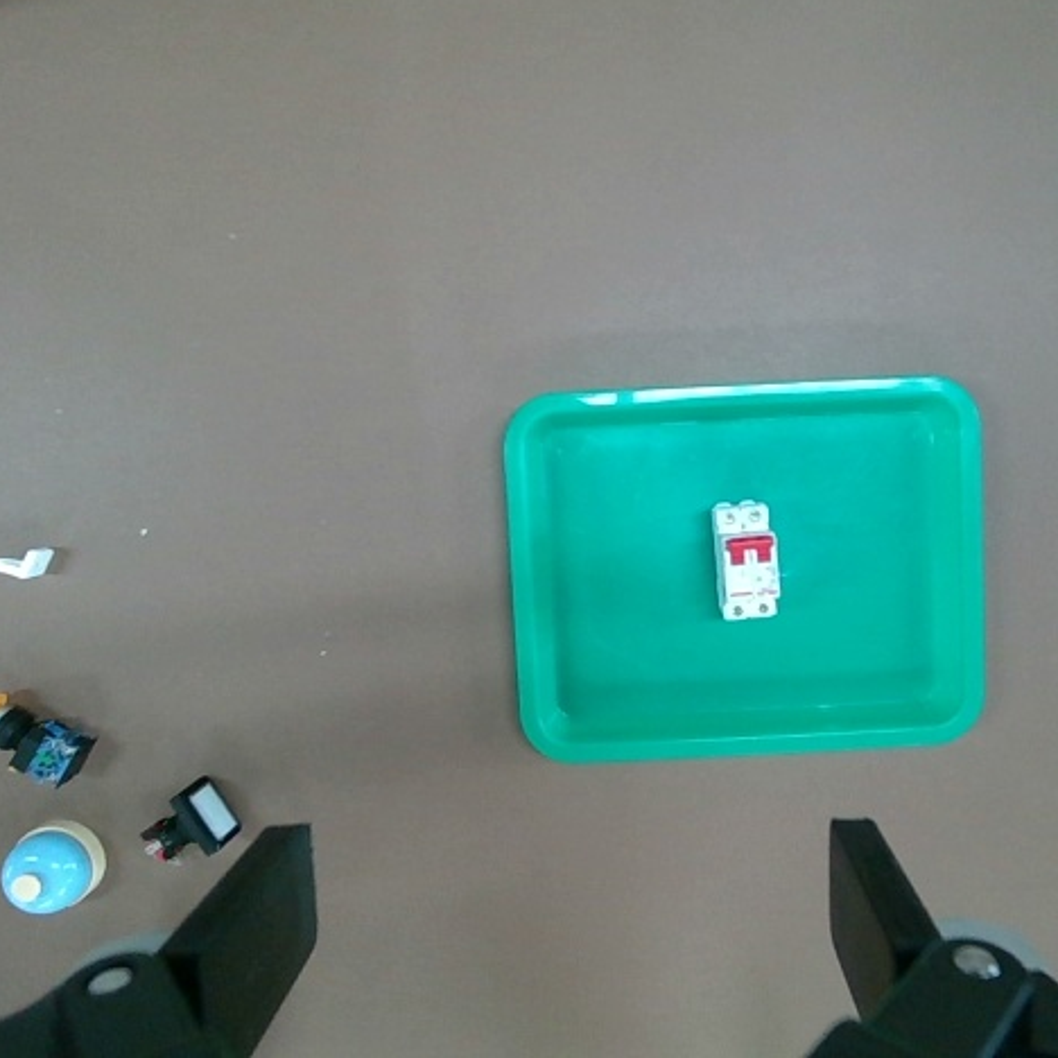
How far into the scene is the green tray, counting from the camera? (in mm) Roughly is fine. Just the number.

649

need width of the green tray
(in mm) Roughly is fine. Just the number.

330

